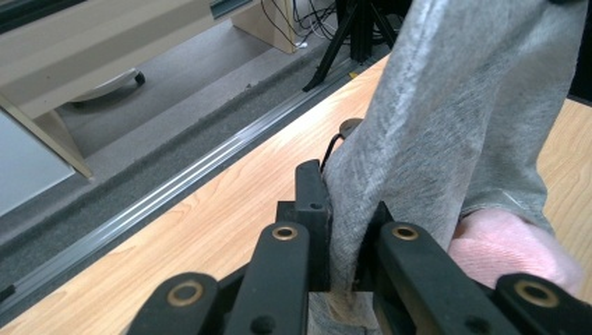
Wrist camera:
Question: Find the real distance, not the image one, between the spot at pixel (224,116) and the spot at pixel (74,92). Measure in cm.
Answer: Approx. 57 cm

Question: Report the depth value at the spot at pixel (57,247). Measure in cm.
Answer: Approx. 109 cm

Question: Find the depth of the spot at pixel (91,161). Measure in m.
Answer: Approx. 1.33 m

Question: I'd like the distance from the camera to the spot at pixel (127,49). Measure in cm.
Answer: Approx. 112 cm

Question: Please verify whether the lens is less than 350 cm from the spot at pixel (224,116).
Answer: Yes

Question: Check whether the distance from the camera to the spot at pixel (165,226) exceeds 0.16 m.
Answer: Yes

